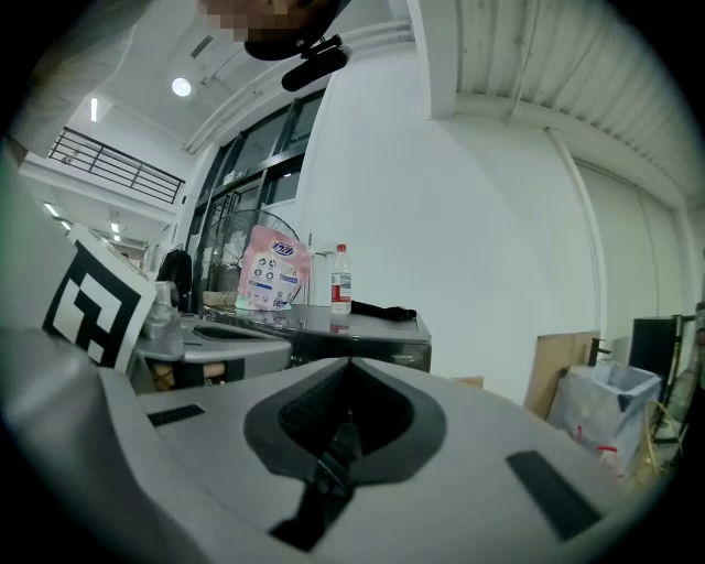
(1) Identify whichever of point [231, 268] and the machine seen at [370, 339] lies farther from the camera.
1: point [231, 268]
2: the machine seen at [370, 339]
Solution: 1
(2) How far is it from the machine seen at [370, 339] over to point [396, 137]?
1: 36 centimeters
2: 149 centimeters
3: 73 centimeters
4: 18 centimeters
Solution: 2
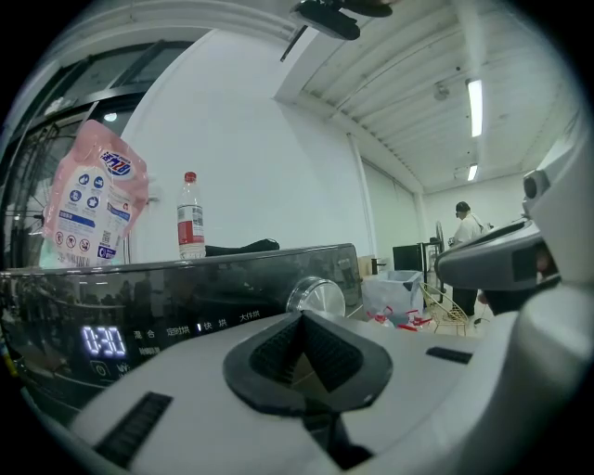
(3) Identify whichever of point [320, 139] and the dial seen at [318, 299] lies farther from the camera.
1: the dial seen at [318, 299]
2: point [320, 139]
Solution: 2
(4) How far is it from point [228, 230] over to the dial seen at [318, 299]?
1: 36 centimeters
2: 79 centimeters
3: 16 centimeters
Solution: 2
